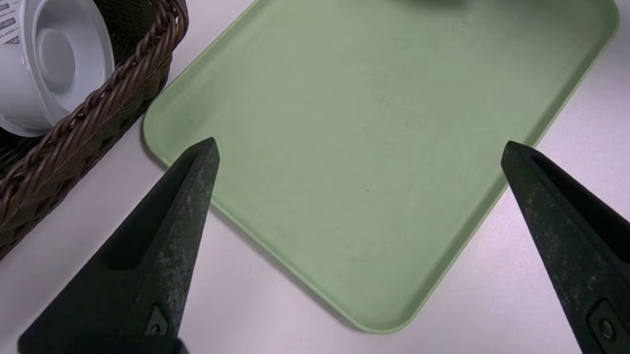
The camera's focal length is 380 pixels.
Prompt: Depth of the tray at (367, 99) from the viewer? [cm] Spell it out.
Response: Thirty-three centimetres

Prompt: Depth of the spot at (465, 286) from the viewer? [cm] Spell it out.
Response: Thirty centimetres

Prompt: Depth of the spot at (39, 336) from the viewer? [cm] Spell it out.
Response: Six centimetres

